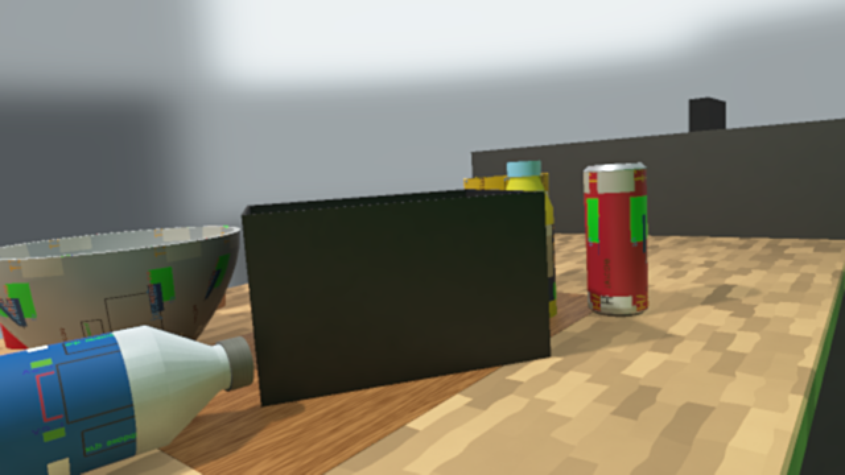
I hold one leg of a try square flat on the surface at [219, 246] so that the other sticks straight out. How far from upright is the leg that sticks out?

around 83°

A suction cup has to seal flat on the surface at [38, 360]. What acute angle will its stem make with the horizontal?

around 68°

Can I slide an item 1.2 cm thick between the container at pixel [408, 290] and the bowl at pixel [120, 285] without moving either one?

no

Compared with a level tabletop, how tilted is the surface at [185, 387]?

around 84°

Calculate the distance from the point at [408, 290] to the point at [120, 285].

around 19.6 cm

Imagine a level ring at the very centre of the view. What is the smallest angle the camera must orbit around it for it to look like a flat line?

around 7°

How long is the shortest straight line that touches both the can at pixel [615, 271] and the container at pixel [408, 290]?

around 9.0 cm

